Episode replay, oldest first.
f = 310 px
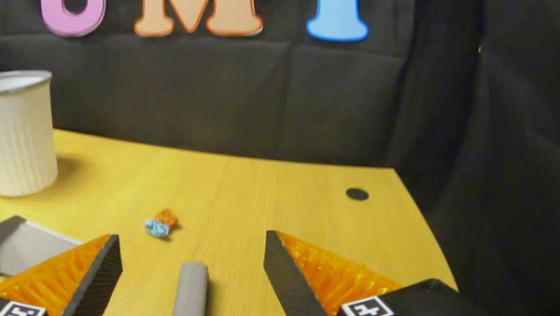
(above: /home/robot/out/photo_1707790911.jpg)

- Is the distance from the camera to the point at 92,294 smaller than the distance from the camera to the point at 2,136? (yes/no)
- yes
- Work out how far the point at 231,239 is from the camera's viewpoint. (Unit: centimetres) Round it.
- 44 centimetres
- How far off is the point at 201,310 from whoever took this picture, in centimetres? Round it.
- 27 centimetres
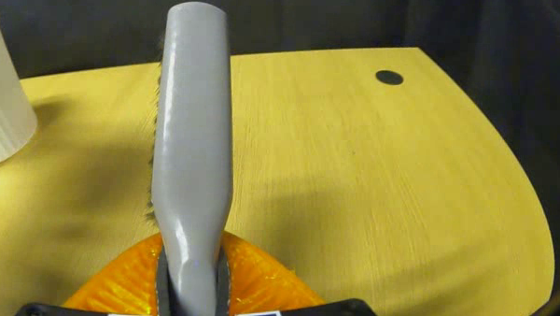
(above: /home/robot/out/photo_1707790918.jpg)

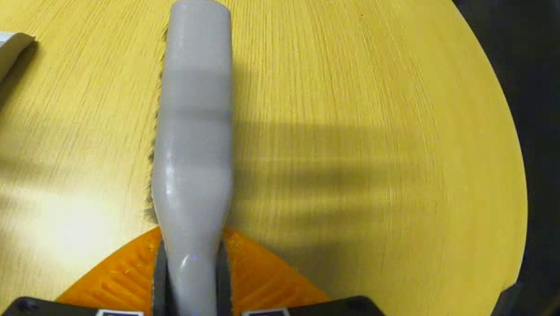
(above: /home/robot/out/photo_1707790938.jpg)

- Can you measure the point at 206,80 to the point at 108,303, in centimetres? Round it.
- 10 centimetres
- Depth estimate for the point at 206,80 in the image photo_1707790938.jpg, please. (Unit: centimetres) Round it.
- 12 centimetres
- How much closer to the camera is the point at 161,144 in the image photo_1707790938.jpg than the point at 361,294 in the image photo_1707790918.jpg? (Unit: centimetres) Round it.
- 9 centimetres
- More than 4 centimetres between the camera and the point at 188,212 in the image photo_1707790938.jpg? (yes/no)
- yes
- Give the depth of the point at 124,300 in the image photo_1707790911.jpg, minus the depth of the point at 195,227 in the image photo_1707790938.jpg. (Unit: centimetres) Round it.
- 19 centimetres
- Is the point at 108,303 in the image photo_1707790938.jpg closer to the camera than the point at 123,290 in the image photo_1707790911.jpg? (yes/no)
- yes
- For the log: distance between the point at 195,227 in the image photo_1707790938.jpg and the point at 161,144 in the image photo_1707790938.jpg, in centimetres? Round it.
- 4 centimetres
